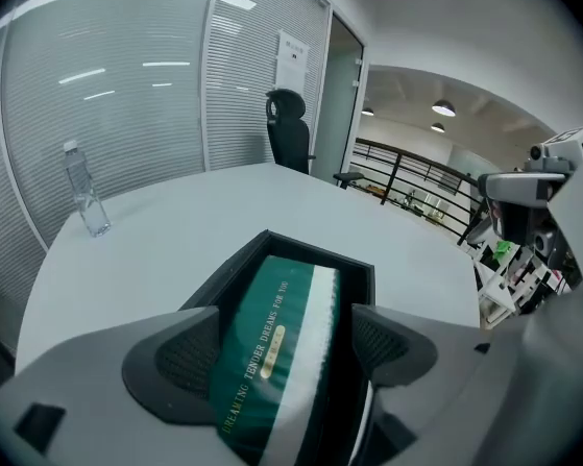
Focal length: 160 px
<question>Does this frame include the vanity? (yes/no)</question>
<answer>no</answer>
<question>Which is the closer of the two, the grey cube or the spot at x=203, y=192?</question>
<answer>can't see any grey cube</answer>
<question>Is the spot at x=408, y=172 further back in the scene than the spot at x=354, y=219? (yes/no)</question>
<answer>yes</answer>
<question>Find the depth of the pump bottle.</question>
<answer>no pump bottle visible</answer>
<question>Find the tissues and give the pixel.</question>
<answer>x=271, y=294</answer>
